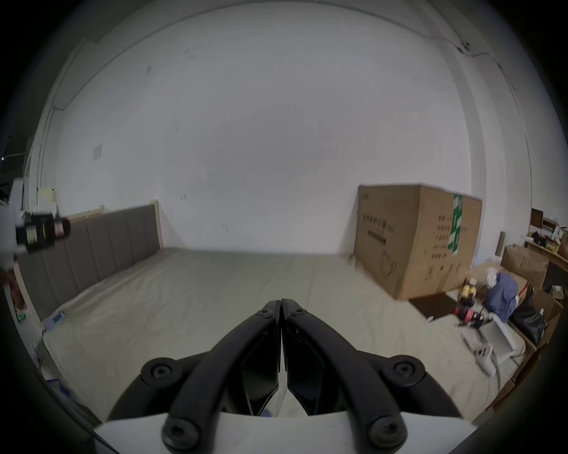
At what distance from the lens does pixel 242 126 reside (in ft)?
3.322

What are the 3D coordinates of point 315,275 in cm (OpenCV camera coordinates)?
(16.3, 25.0, 85.3)

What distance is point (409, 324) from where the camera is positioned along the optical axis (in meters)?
0.434

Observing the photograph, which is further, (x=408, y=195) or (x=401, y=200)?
(x=401, y=200)

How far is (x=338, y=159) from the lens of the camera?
1.050m

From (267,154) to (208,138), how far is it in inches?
17.69

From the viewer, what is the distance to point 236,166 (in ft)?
3.515

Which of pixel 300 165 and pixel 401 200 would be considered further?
pixel 300 165

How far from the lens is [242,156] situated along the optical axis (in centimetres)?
105.7

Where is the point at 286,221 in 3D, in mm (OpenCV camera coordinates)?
(16, -37, 1144)

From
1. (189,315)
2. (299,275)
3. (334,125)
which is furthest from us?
(334,125)

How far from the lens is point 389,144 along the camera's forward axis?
1.004 m

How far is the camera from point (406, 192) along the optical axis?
57.4cm

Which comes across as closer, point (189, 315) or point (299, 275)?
point (189, 315)

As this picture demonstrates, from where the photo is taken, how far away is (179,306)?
1.733 feet

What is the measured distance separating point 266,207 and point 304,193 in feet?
0.886

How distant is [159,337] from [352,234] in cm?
121.7

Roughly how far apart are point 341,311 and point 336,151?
0.958 metres

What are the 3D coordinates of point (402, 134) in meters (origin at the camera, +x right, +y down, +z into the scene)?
(0.912, -0.710, 0.977)

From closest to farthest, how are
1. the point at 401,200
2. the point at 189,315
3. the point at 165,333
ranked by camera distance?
1. the point at 165,333
2. the point at 189,315
3. the point at 401,200

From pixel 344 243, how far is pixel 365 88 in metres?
1.201

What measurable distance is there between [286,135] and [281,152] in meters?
0.119

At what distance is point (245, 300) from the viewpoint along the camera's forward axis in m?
0.618
